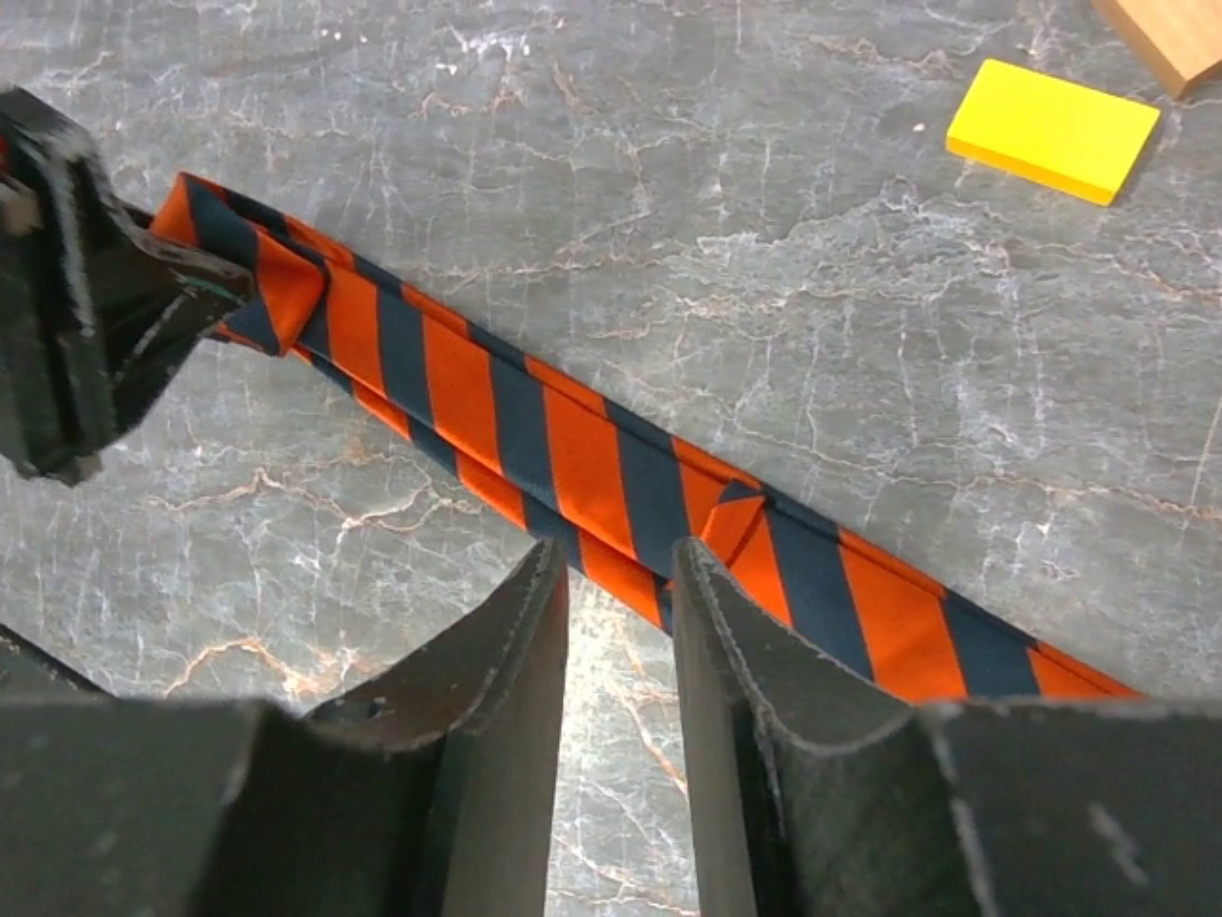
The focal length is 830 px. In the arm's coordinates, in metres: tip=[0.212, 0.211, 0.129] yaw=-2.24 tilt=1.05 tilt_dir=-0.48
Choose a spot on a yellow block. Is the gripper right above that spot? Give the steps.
Yellow block: at (1039, 125)
Spot straight below the gripper: (746, 561)
Error right in the image: about 0.090 m
Error up in the image: about 0.123 m
Image right, in the arm's axes = (cos(yaw), sin(yaw)) = (cos(-2.24), sin(-2.24)) = (-0.620, -0.784)
Image up, in the arm's axes = (-sin(yaw), cos(yaw)) = (0.784, -0.620)
Move = error right * image right + error up * image up = 0.090 * (-0.620, -0.784) + 0.123 * (0.784, -0.620) = (0.041, -0.147) m
Goal = tip + move = (0.212, 0.211) + (0.041, -0.147) = (0.253, 0.064) m
Length of the move = sqrt(0.041^2 + (-0.147)^2) = 0.153 m
Lined up (within 0.02 m)? 0.153 >= 0.02, so no
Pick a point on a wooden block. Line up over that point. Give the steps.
Wooden block: at (1186, 37)
Spot straight below the gripper: (746, 561)
Error right in the image: about 0.128 m
Error up in the image: about 0.141 m
Image right, in the arm's axes = (cos(yaw), sin(yaw)) = (cos(-2.24), sin(-2.24)) = (-0.620, -0.784)
Image up, in the arm's axes = (-sin(yaw), cos(yaw)) = (0.784, -0.620)
Move = error right * image right + error up * image up = 0.128 * (-0.620, -0.784) + 0.141 * (0.784, -0.620) = (0.031, -0.188) m
Goal = tip + move = (0.212, 0.211) + (0.031, -0.188) = (0.243, 0.023) m
Length of the move = sqrt(0.031^2 + (-0.188)^2) = 0.191 m
Already lined up (within 0.02 m)? 0.191 >= 0.02, so no
